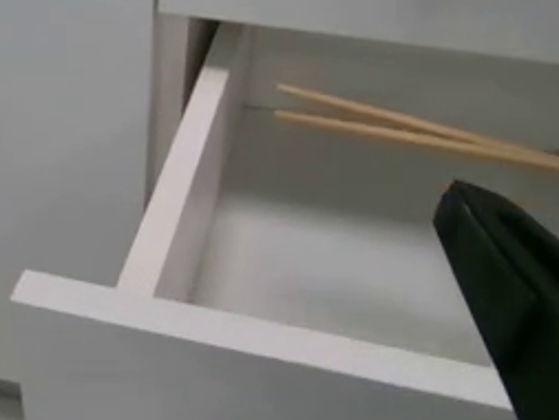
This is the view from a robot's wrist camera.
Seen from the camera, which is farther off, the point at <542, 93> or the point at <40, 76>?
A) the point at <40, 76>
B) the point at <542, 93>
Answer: B
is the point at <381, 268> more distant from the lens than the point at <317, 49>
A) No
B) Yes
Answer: A
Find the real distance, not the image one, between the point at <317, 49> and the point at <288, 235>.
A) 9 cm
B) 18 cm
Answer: B
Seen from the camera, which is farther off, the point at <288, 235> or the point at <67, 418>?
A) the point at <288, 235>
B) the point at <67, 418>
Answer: A
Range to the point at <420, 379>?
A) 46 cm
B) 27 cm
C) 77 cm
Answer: B
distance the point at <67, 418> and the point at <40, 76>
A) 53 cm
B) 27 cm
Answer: B
